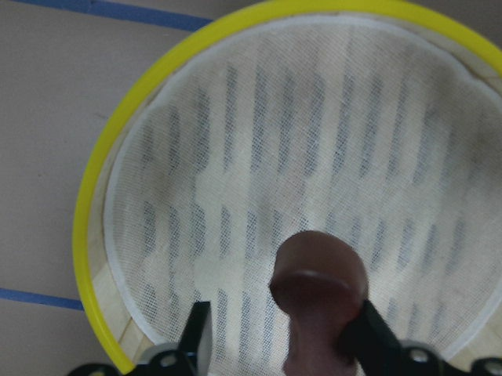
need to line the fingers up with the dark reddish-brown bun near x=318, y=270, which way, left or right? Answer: right
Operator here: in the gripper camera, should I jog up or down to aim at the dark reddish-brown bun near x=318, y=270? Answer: up
